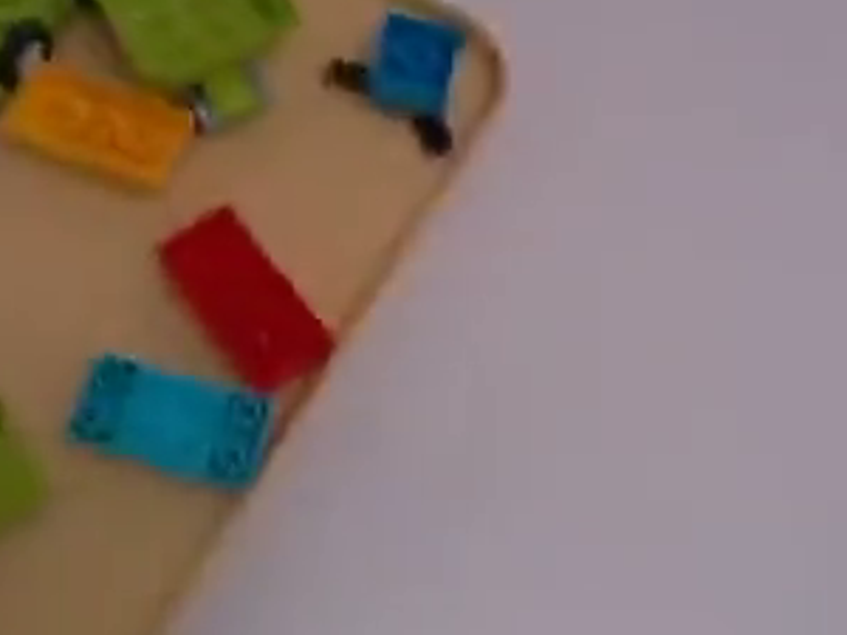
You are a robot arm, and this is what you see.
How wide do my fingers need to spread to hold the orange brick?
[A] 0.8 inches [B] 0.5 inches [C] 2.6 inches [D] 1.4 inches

D

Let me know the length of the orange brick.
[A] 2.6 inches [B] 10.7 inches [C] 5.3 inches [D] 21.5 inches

A

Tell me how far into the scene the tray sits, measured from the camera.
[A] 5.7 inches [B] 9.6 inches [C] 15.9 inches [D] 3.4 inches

C

